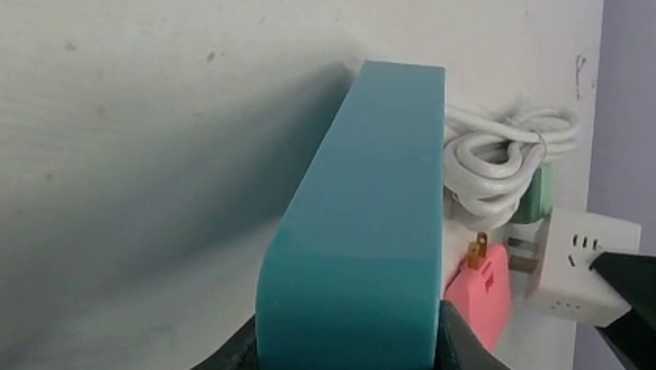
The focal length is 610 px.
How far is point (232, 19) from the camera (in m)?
0.185
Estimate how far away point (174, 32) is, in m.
0.166
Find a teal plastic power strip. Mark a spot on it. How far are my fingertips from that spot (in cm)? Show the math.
Where the fingertips would meet: pixel (358, 311), depth ≈ 14.8 cm
Teal plastic power strip: pixel (348, 290), depth ≈ 10.3 cm
Ahead = object depth - fingertip depth = 10.3 - 14.8 = -4.5 cm
Right of the fingertips ≈ 0.1 cm
Down from the fingertips ≈ -1.1 cm
Total distance = sqrt(ahead^2 + right^2 + down^2) = sqrt((-4.5)^2 + 0.1^2 + (-1.1)^2) = 4.6 cm
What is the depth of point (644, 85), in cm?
69.3
